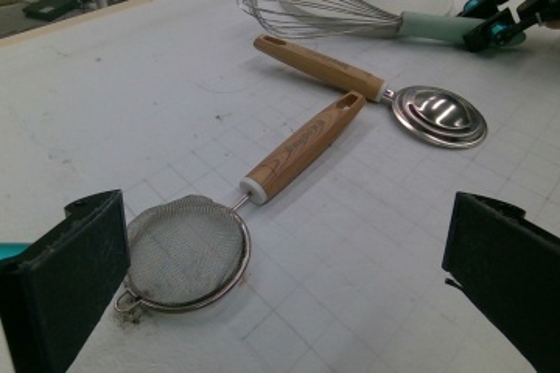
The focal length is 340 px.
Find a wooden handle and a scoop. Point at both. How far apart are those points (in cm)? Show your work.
Wooden handle: pixel (343, 75), depth: about 27.8 cm
Scoop: pixel (436, 114), depth: about 26.1 cm
Difference in the image plane: about 7.7 cm
Depth difference = 27.8 - 26.1 = 1.7 cm
Total distance = sqrt(difference in the image plane^2 + depth difference^2) = sqrt(7.7^2 + 1.7^2) = 7.9 cm
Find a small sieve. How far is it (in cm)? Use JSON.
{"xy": [189, 235], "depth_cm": 19.2}
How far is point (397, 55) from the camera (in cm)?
33.6
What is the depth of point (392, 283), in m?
0.176
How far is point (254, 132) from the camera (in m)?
0.257
